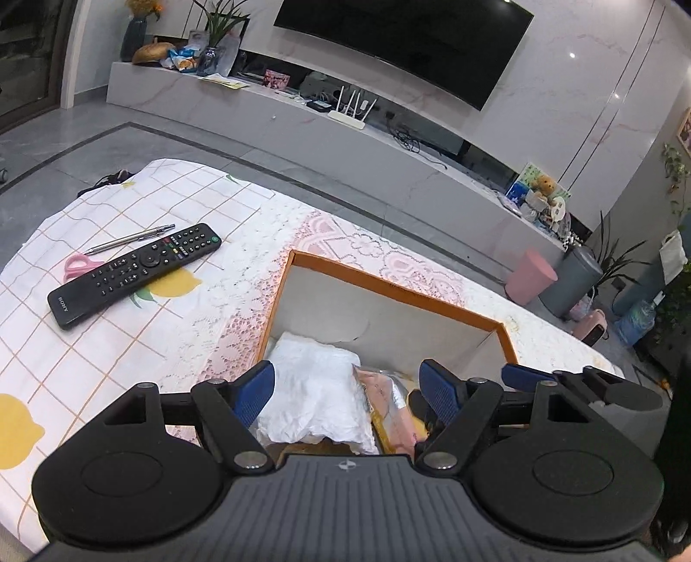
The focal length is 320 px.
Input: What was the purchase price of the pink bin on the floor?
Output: The purchase price of the pink bin cannot be determined from the photo.
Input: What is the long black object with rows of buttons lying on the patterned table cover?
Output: A remote control.
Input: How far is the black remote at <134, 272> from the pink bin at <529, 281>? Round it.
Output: 1.6 m
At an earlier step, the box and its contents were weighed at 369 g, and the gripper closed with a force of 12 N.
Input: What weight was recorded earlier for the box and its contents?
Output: 369 g.
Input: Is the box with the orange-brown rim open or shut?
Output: The box is open at the top.
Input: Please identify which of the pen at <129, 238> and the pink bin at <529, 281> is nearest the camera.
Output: the pen
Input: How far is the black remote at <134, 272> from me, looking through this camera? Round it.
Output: 0.3 m
